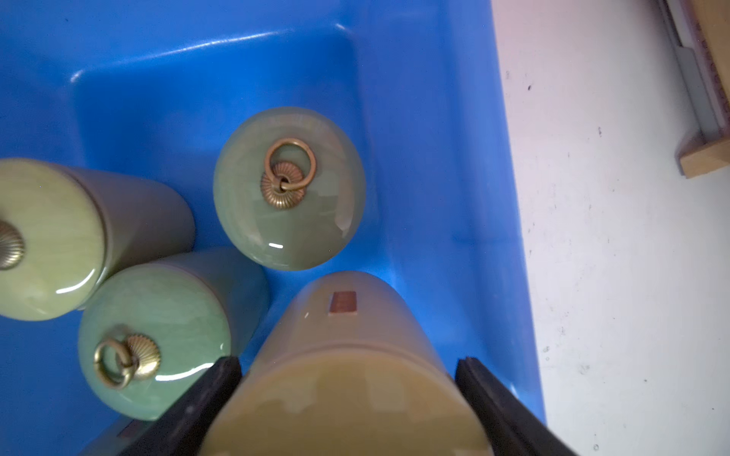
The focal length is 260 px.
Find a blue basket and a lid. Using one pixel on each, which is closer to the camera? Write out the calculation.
Blue basket: pixel (133, 83), depth ≈ 21.1 cm
Lid: pixel (51, 227), depth ≈ 12.9 cm
Compare the depths: 12.9 < 21.1
Closer to the camera: lid
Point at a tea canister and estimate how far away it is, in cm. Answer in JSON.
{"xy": [84, 222], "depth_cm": 13.6}
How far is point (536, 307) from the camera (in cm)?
22.7
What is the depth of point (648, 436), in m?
0.24
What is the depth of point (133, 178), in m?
0.18
